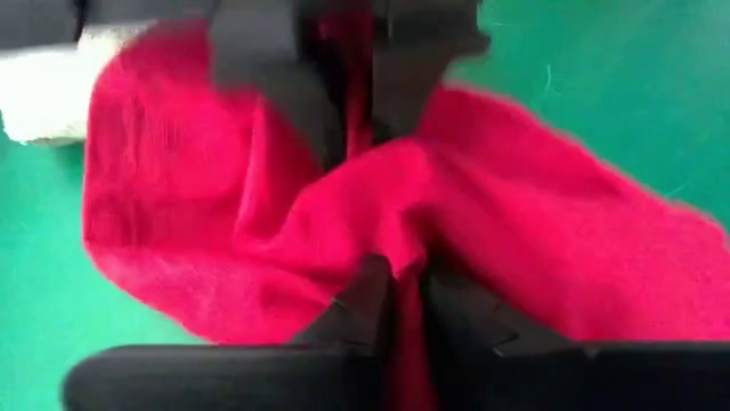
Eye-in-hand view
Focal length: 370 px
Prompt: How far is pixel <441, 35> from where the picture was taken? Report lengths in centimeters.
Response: 10cm.

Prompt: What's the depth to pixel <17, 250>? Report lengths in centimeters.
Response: 13cm.

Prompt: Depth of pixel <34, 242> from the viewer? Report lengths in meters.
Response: 0.14m.

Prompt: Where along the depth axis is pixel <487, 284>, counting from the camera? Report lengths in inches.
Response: 4in.

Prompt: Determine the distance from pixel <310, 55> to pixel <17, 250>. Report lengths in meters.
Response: 0.13m.

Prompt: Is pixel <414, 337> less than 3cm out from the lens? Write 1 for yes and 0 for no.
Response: 0

